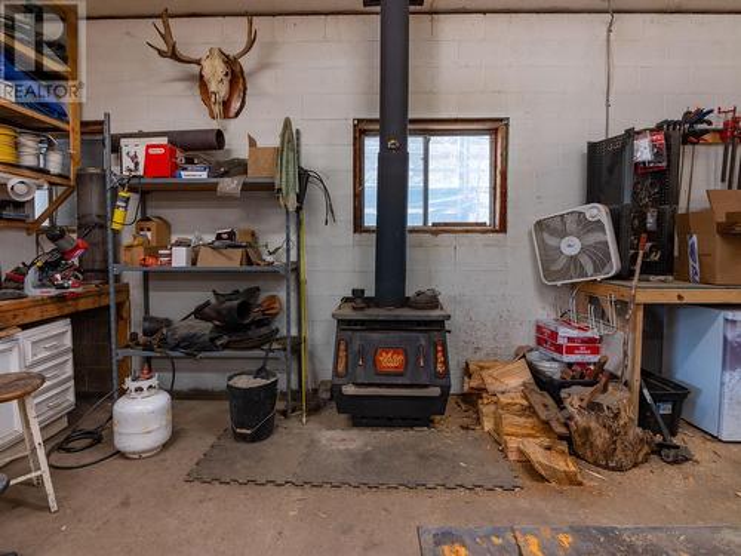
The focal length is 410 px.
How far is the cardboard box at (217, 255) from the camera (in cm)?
272.9
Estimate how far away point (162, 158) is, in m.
2.654
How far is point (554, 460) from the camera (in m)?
2.016
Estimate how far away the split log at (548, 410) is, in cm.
231.1
